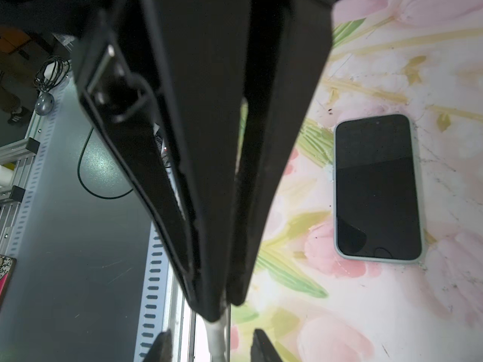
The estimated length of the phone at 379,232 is 14.9 cm.
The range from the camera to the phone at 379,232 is 24.8 cm.
